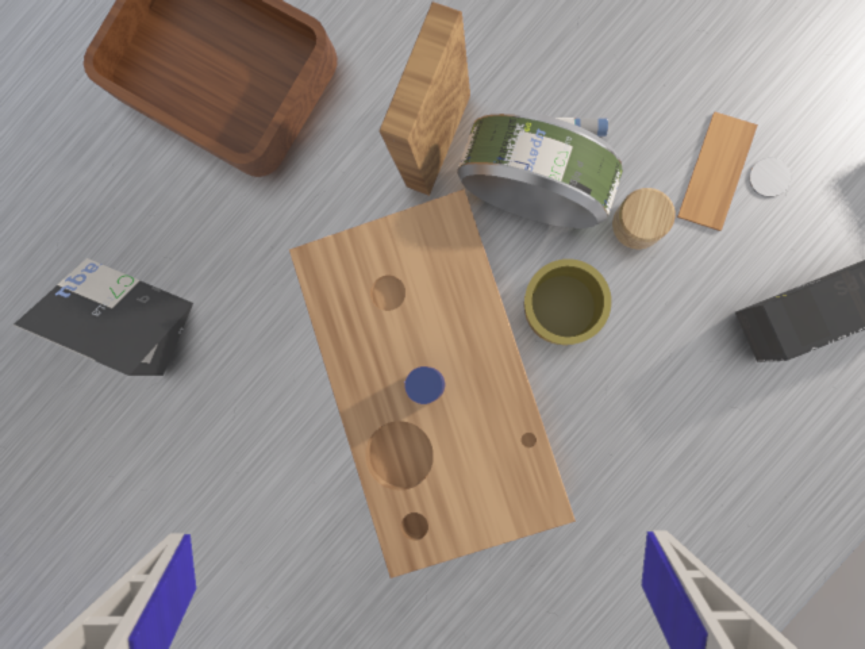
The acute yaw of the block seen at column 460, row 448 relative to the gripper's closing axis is 72 deg.
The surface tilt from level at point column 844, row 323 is 0 deg.
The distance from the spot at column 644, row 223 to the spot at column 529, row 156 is 0.090m.
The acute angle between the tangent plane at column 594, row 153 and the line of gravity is 55 deg.
